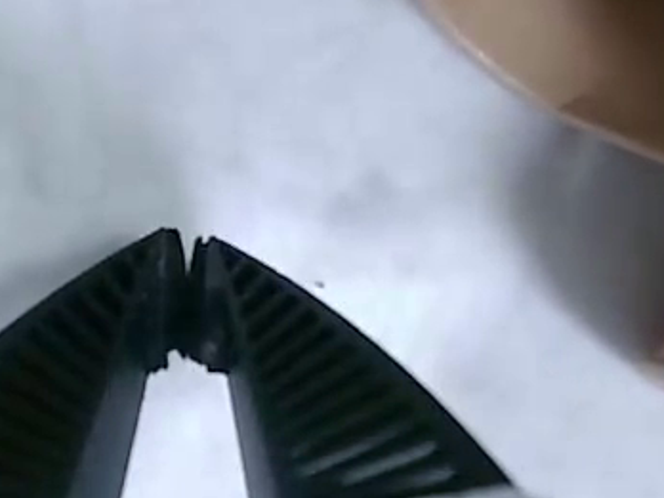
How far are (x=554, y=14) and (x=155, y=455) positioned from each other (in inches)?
3.74

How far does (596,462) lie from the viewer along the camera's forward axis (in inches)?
6.64

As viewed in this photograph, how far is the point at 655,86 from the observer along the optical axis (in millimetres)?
143

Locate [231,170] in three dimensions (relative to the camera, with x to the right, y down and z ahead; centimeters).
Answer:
(-1.6, -1.2, 13.4)

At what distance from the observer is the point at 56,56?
0.397ft

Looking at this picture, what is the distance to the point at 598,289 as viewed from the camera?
16.3 cm

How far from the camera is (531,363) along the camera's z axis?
0.526 feet

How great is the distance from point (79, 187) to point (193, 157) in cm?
1.8

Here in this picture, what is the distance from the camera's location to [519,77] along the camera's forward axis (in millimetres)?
140

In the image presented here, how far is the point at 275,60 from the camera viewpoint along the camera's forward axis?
0.439 feet

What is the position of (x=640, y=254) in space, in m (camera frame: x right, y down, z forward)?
(0.056, 0.001, 0.165)

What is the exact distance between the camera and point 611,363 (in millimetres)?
167

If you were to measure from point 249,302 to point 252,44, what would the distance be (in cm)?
4.3

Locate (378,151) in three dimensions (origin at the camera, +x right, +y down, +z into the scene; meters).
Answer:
(0.008, -0.016, 0.143)

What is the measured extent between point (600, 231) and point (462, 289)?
0.029 metres

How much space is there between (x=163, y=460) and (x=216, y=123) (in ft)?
0.175

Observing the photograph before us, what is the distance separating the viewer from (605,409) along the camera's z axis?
168mm
